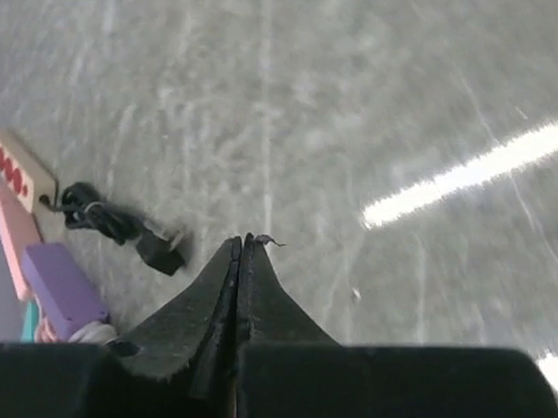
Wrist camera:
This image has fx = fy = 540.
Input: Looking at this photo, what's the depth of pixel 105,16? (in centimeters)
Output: 55.9 centimeters
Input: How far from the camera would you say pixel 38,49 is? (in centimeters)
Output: 71.0 centimeters
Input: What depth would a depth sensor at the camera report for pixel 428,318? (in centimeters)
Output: 29.3 centimeters
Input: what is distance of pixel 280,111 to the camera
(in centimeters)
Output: 36.9 centimeters
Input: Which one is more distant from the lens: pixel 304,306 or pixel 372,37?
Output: pixel 304,306
